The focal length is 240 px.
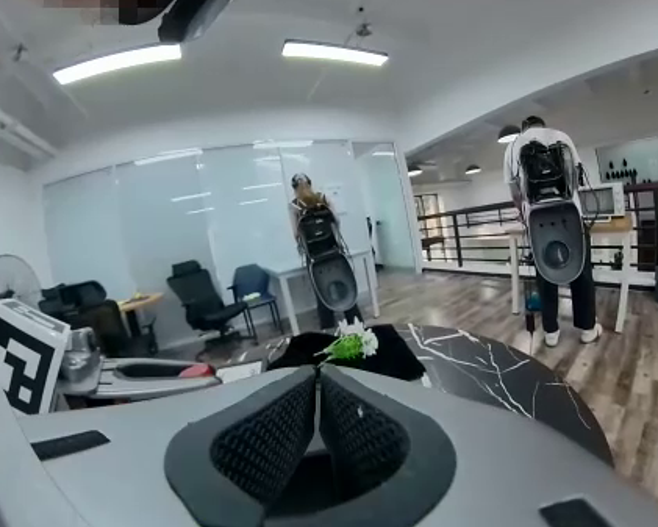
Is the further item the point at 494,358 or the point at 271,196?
the point at 271,196

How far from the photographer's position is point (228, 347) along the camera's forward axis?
233.0 centimetres

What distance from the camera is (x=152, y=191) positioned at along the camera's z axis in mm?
2350

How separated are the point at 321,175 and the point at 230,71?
1.981 m

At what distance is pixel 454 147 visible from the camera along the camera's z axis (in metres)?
4.184

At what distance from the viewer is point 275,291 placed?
298.2cm

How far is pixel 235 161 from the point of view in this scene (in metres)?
2.739

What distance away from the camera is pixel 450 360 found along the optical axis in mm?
452

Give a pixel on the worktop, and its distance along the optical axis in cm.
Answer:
(502, 393), 32.0 cm

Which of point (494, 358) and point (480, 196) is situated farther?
point (480, 196)

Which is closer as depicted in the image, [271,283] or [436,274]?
[271,283]

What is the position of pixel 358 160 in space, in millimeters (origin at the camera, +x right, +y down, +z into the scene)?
(516, -1752, 3801)

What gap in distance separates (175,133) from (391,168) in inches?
128.72

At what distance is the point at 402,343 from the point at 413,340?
0.043 metres

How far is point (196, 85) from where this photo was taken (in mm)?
2397

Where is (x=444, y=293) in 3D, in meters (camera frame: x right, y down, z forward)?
(1.419, 0.371, 2.755)

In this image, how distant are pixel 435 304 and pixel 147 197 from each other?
357.5 cm

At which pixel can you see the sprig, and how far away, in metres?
(355,344), 0.543 metres

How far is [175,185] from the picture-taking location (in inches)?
96.89
